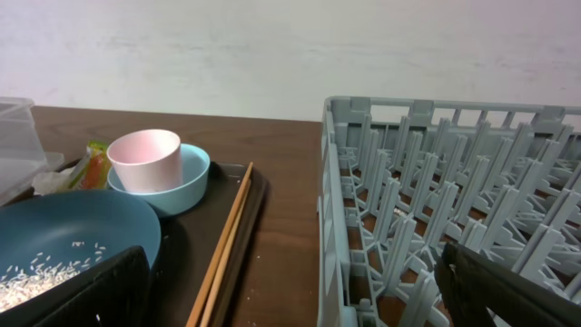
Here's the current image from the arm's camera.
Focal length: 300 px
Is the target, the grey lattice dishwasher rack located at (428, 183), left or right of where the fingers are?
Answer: right
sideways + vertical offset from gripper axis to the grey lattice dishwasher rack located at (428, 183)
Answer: right 0.157 m; down 0.087 m
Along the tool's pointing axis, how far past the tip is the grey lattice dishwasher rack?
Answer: 0.219 m
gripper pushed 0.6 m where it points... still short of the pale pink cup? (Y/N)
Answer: N
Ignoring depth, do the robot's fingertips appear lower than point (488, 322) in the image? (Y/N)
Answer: N
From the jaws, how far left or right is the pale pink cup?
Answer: left 0.179 m
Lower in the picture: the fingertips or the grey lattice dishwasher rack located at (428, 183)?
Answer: the fingertips
